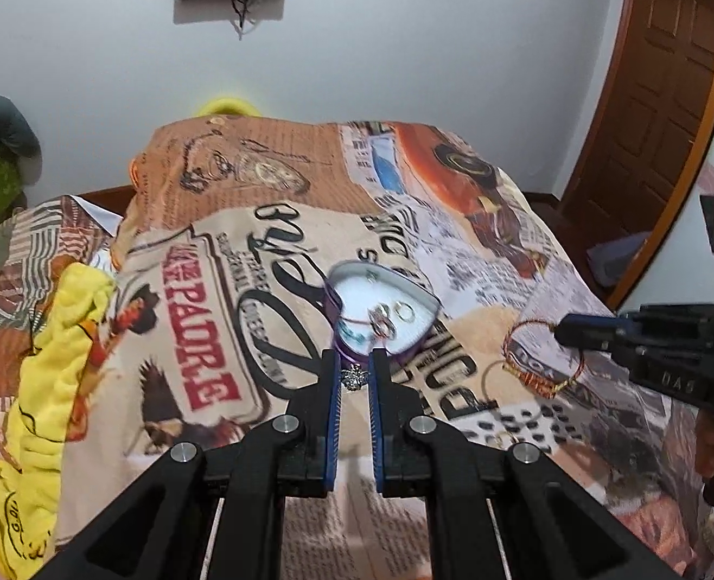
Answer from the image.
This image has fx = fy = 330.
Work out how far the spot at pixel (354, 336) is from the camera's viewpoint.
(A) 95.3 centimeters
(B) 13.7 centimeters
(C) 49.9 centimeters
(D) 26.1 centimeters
D
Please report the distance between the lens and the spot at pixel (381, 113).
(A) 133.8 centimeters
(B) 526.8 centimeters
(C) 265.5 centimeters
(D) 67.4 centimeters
A
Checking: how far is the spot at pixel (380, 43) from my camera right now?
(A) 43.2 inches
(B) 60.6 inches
A
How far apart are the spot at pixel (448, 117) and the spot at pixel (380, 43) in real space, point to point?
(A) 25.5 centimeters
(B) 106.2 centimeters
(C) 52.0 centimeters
C
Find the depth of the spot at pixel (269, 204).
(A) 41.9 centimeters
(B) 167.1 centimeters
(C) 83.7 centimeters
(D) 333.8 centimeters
A
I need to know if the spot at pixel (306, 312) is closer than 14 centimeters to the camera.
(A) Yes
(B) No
B
